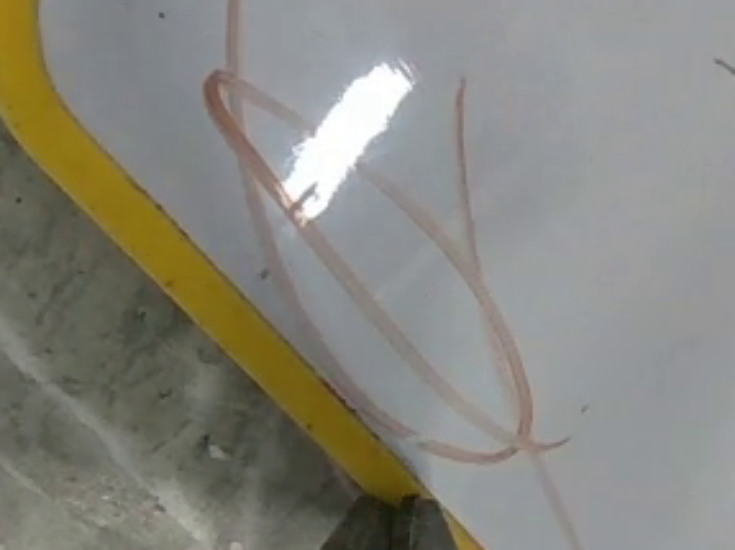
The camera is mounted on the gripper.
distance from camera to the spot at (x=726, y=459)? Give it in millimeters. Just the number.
162

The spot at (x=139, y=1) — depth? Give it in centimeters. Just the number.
11.5

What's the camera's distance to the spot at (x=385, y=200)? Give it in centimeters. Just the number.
13.1

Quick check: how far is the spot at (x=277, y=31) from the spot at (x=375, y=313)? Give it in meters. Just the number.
0.036

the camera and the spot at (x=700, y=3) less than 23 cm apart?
Yes.

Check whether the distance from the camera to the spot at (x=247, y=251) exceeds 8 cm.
Yes.

